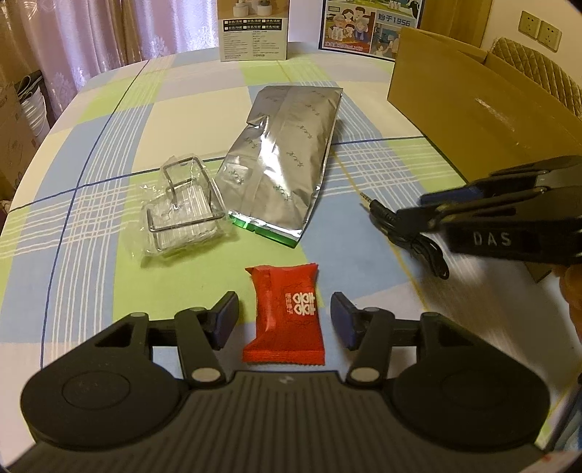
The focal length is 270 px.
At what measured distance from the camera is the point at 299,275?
15.7 cm

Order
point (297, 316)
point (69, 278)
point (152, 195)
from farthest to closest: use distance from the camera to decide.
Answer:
point (152, 195)
point (69, 278)
point (297, 316)

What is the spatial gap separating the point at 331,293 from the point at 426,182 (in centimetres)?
16.8

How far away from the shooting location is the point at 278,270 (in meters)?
0.158

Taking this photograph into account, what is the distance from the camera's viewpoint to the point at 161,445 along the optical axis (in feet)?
0.117

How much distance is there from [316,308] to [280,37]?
488 mm

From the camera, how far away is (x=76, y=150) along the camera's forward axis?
0.894 feet

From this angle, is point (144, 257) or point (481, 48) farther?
point (481, 48)

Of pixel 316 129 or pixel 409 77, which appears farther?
pixel 409 77

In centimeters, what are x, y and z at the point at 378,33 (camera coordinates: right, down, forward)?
(20.6, -44.4, 46.3)

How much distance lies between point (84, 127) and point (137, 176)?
0.649ft

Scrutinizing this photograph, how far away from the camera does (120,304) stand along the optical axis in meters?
0.162

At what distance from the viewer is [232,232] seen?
0.673ft

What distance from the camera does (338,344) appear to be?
0.493 feet

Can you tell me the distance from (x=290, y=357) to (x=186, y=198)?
13.5cm

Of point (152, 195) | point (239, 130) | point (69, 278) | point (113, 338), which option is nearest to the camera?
point (113, 338)

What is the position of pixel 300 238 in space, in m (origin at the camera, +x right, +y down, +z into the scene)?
(0.011, 0.004, 0.204)

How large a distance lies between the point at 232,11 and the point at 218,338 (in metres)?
0.515

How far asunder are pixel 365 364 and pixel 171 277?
152 millimetres

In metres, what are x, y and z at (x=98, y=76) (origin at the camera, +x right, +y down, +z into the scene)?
(-0.442, -0.365, 0.446)

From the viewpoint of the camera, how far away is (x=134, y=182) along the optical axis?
23.8 centimetres

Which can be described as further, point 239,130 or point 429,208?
point 239,130

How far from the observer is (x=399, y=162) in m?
0.272
